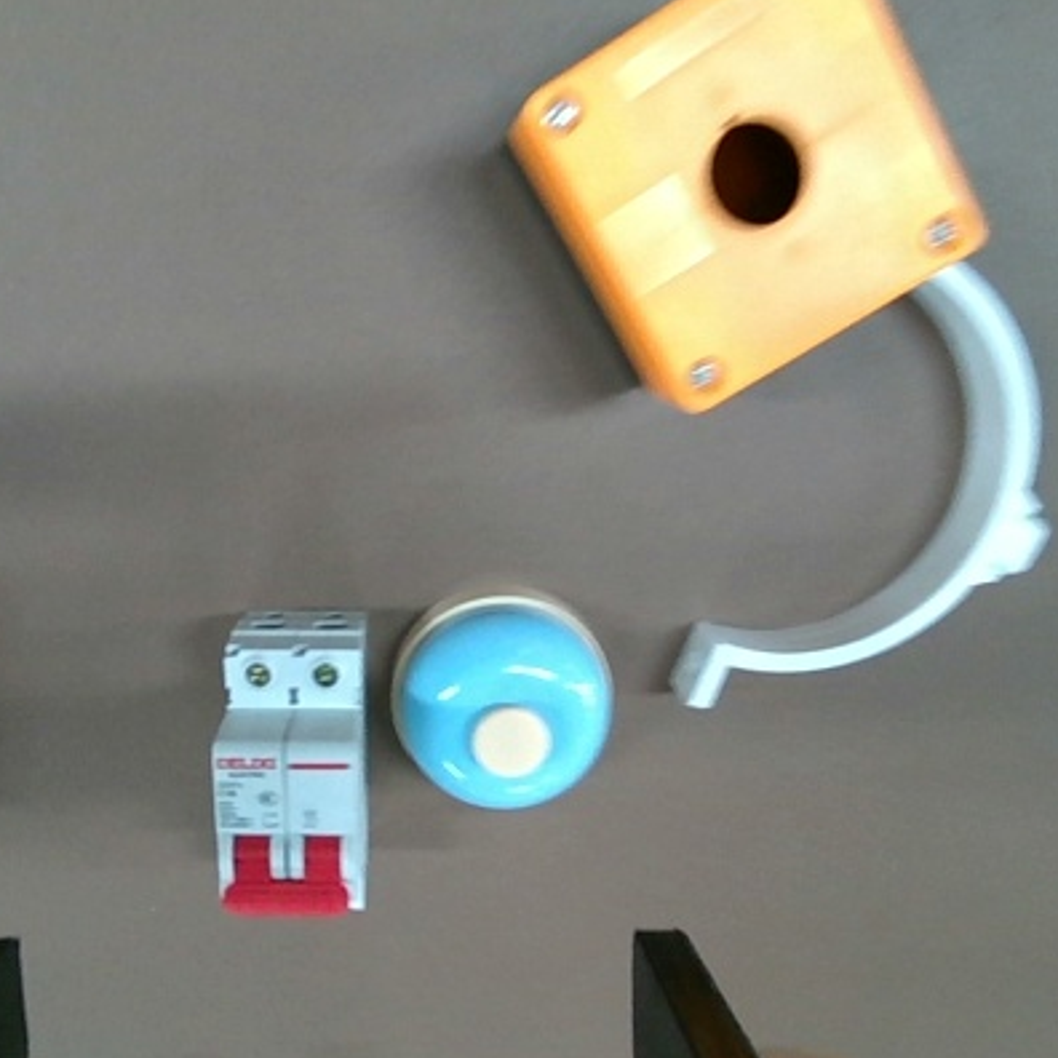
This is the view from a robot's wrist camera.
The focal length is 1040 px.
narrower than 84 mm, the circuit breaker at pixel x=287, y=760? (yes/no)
yes
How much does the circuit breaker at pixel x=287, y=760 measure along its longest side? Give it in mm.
82 mm
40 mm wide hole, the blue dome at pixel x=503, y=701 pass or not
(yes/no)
no
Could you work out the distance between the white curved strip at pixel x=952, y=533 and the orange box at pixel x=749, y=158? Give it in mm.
133 mm
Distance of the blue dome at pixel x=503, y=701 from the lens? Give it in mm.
275 mm
